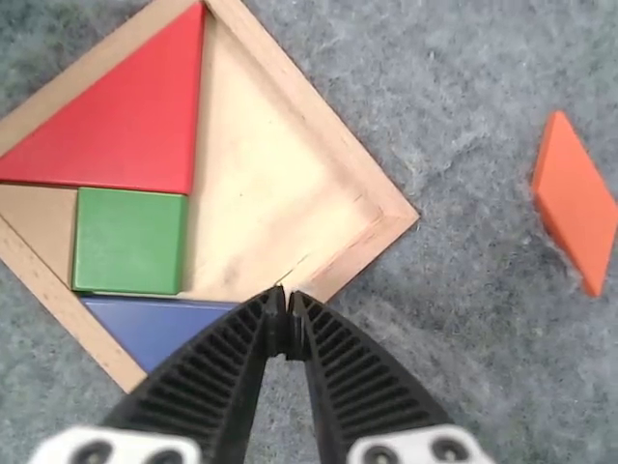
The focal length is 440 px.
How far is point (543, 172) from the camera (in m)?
0.17
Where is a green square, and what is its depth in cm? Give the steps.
Position in the image: (130, 241)
Edge pixels: (74, 239), (183, 246)
Span in pixels = sqrt((183 - 74)**2 + (246 - 239)**2) = 109 px
Actual span ~ 3.7 cm
Distance from the camera = focal length * actual span / span in pixels = 440 * 3.7 / 109 = 14.9 cm
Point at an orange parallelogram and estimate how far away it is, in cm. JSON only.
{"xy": [576, 212], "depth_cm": 17.5}
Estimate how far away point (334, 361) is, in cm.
10.2
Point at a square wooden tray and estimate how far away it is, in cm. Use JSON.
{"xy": [320, 117], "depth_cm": 16.9}
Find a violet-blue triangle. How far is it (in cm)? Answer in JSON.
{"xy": [159, 324], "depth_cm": 15.9}
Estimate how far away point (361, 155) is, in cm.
16.9
